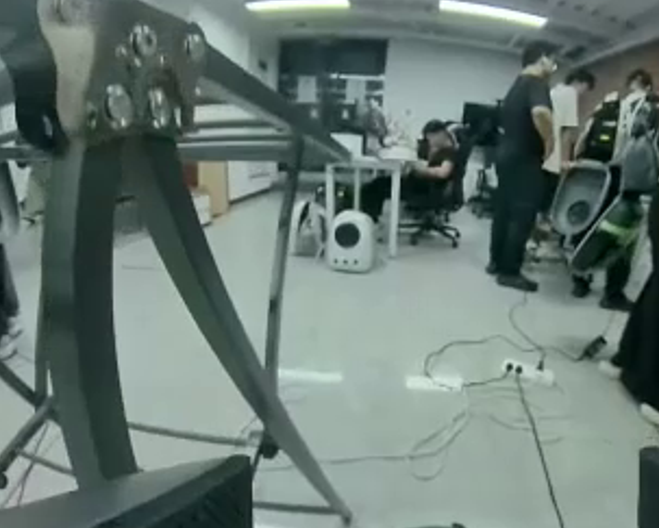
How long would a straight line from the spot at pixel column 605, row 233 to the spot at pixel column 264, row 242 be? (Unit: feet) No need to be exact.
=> 9
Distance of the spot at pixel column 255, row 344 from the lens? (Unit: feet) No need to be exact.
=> 5
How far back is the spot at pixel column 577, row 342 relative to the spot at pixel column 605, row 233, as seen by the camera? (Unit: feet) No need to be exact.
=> 1
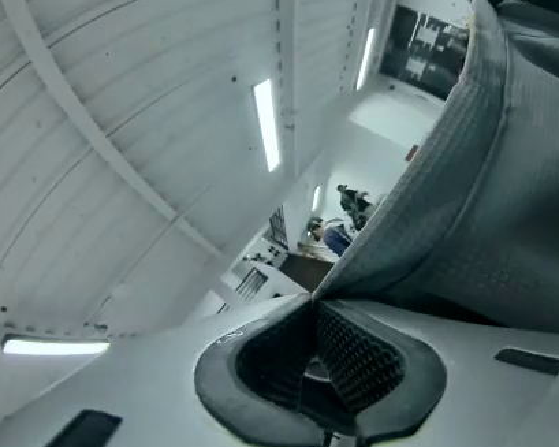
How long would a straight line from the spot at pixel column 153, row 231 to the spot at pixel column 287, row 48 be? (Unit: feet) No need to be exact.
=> 8
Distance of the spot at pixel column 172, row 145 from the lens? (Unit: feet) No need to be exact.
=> 6
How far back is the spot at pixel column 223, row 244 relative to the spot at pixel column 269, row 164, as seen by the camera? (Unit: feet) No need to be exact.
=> 4
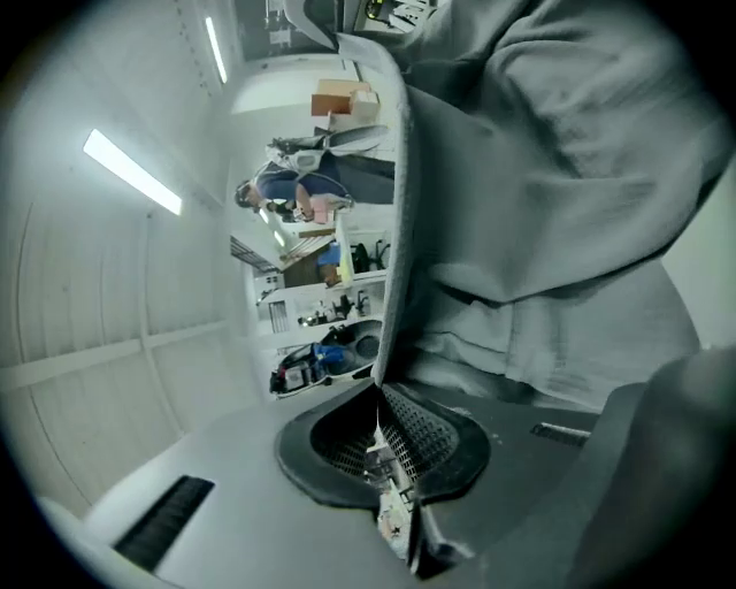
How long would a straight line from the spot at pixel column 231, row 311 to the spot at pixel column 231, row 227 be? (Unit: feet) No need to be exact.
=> 5
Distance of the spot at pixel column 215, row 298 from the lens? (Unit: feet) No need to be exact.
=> 6
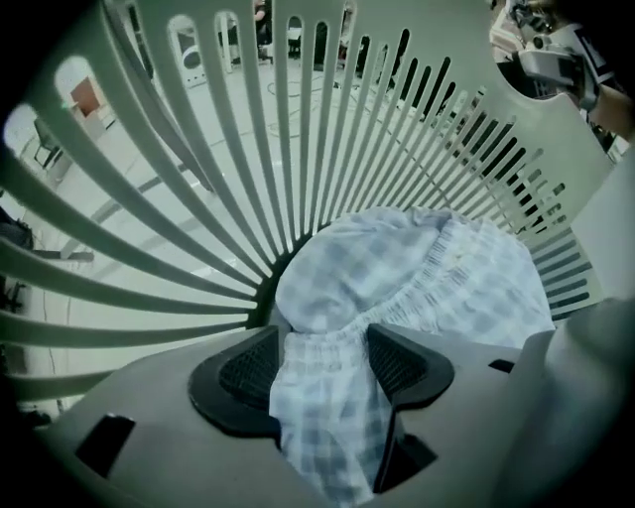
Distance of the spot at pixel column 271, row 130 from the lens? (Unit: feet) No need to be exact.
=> 1
